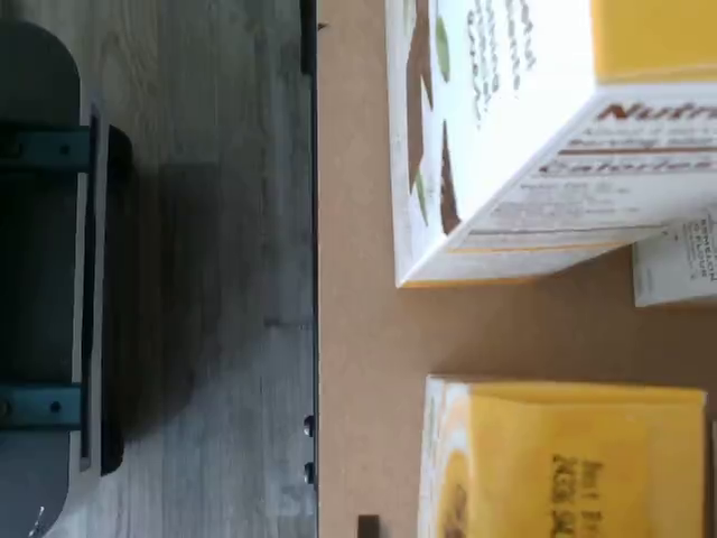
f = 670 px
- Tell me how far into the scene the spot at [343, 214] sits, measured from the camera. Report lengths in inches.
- 10.4 inches
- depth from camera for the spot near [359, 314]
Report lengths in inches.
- 10.3 inches
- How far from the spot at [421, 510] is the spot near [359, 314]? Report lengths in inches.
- 2.9 inches
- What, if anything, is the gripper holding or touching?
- Nothing that can be seen
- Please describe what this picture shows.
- The picture shows several white and yellow printed boxes on a brown surface, beside a grey wood-patterned floor with a dark object at the left edge.
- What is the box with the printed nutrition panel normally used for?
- Packaging a food product
